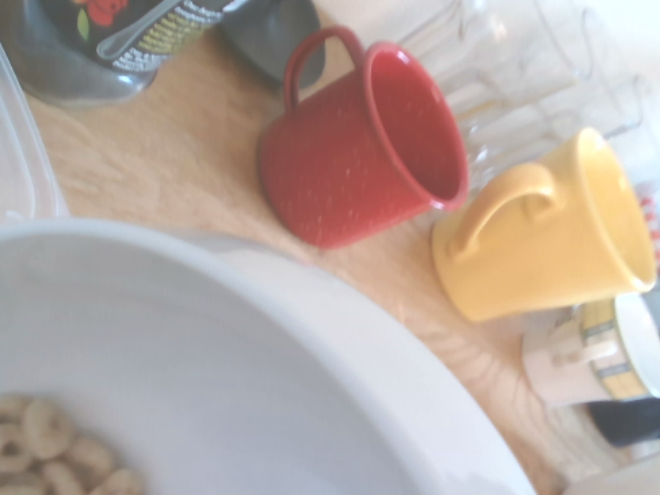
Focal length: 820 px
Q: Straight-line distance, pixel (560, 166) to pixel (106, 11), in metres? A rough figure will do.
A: 0.28 m
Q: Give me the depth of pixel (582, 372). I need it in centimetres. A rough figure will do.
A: 54 cm
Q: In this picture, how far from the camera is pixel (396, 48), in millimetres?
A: 400 mm
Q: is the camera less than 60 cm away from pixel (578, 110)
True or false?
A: True
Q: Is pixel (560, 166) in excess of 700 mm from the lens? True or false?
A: False
